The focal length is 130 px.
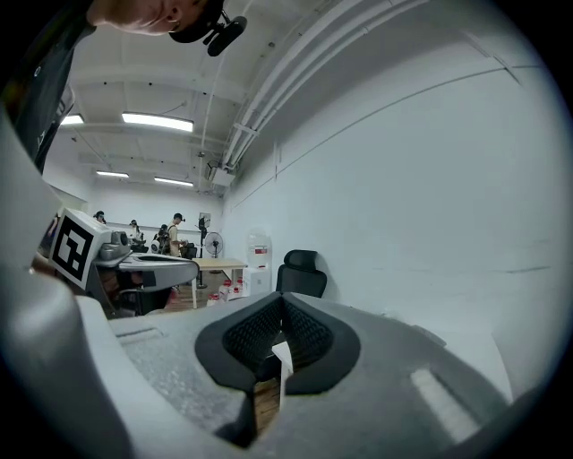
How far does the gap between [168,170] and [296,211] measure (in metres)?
4.873

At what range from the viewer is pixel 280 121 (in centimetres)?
194.9

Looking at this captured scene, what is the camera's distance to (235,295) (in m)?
1.686

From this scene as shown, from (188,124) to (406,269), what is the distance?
2750mm

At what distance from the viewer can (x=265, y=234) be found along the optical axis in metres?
1.863

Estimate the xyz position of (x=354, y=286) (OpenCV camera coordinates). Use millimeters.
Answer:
(475, 409, 785)

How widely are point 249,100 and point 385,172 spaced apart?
7.276ft

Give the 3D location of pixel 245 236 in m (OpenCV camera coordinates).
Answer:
(-0.749, 0.235, 2.643)

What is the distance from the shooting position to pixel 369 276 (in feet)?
2.362

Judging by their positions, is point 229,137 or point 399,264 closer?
point 399,264

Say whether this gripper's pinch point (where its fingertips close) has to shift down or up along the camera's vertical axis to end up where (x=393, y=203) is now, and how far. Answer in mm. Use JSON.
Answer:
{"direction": "up", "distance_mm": 177}

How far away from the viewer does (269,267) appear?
1705 millimetres

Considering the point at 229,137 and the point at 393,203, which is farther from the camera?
the point at 229,137

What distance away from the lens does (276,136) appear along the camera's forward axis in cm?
200.9

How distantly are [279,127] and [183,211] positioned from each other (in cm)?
480.6

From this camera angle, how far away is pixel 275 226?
1.718m

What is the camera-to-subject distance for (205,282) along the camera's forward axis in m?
3.110

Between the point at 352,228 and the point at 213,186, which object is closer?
the point at 352,228

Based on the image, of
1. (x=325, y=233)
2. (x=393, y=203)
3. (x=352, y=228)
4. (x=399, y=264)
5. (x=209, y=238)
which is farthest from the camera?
(x=209, y=238)

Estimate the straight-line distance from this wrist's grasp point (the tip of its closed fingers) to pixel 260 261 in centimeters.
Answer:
164.1

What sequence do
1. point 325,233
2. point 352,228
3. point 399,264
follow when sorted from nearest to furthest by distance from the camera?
point 399,264 < point 352,228 < point 325,233

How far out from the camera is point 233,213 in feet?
12.158

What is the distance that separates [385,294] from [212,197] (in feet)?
20.037

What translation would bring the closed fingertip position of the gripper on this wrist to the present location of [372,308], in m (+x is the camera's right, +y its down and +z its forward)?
(0.556, 0.463, 0.549)

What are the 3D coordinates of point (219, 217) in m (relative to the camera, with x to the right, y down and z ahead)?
(-2.696, -0.302, 5.438)

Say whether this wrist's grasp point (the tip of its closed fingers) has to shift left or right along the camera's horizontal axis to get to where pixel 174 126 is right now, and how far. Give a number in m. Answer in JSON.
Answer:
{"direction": "left", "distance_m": 1.572}

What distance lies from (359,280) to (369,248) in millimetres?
215
